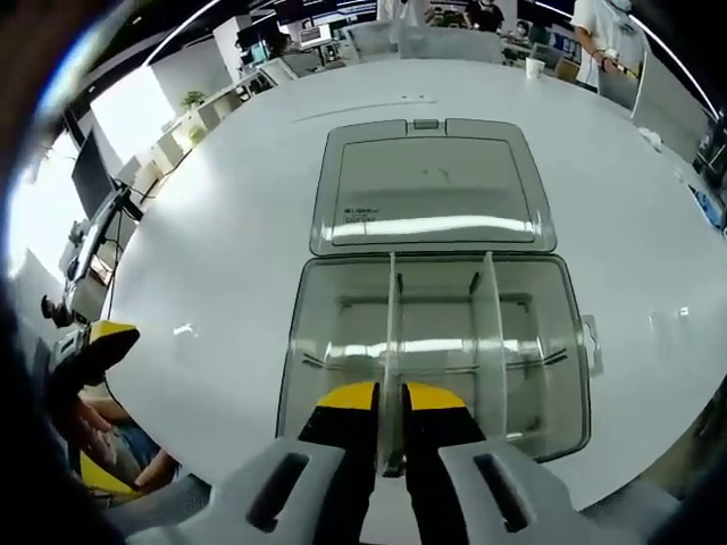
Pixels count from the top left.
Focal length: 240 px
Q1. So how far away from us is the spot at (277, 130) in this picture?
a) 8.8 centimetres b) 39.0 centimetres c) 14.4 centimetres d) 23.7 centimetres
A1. b)

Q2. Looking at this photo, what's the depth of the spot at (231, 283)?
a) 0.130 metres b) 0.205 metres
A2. b)

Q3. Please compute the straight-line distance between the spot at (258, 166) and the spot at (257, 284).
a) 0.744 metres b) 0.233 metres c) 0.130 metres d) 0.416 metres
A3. b)

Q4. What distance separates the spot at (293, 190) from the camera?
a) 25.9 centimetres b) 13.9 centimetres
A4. a)

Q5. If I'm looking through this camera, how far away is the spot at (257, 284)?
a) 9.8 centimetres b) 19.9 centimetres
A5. b)

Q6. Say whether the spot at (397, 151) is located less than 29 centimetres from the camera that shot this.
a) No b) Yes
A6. b)

